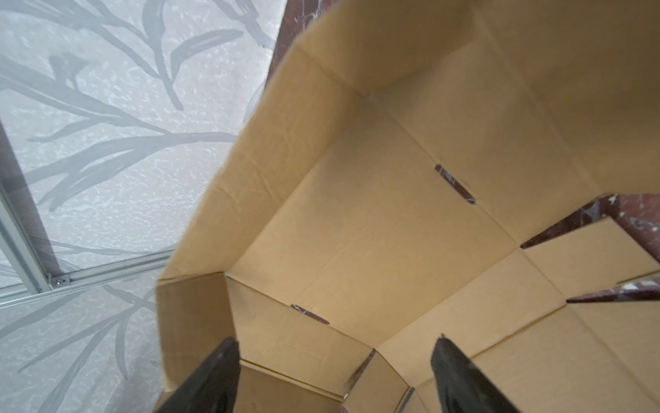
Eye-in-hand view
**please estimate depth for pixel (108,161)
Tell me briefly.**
The depth is 0.483m.

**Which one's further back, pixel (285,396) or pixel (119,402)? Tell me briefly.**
Pixel (119,402) is farther.

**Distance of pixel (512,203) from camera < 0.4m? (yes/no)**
Yes.

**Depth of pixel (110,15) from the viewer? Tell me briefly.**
0.341m from the camera.

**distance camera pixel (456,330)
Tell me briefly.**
That's 0.239m.

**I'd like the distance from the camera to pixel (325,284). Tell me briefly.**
0.207m or so.

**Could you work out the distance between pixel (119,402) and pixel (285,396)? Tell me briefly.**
Estimated: 0.588m.

